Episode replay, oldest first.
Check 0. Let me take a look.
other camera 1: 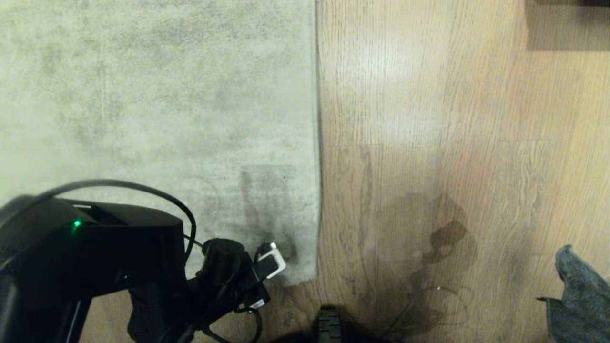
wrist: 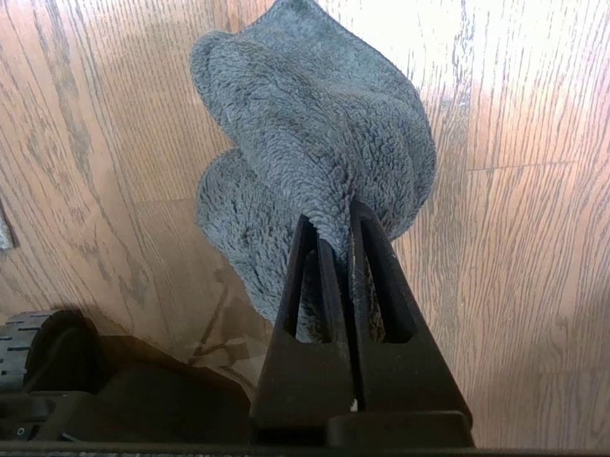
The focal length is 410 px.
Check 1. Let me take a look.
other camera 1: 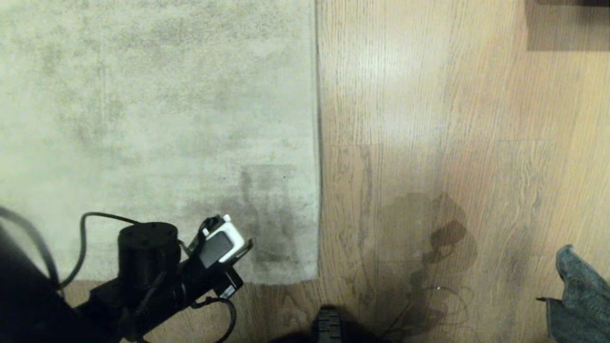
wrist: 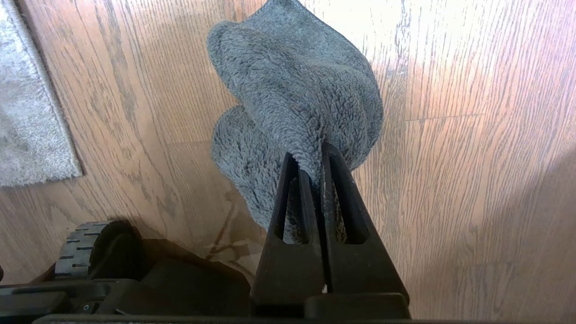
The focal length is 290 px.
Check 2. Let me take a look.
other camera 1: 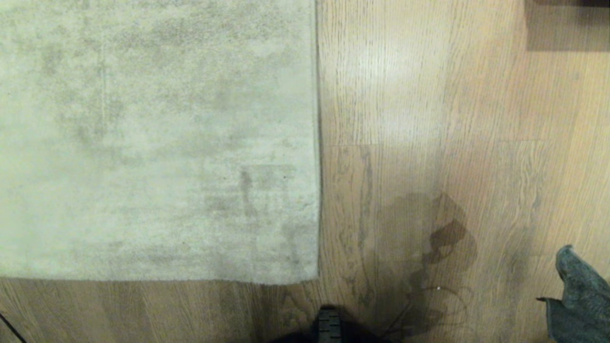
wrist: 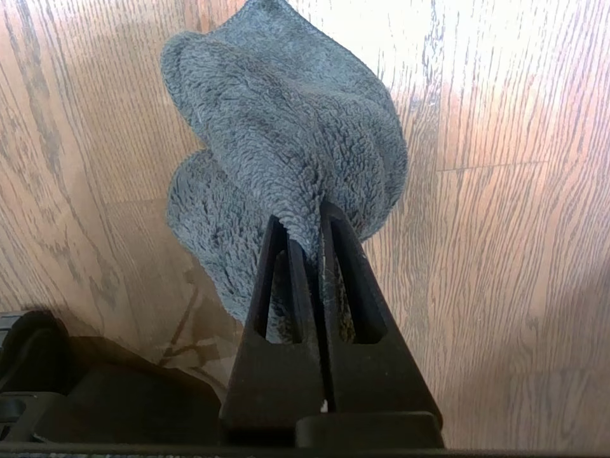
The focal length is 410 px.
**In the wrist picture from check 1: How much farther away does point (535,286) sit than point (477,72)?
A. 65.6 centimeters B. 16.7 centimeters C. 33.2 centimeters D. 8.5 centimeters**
B.

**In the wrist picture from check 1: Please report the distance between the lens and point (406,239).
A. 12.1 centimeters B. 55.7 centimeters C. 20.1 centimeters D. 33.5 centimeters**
B.

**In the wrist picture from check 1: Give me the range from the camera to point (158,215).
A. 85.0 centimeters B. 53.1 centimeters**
B.

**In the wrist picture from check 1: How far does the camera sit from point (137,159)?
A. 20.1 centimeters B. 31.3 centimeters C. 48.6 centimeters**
C.

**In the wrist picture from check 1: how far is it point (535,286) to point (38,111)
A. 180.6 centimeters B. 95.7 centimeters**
B.

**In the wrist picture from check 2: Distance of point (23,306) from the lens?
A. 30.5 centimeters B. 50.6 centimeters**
B.

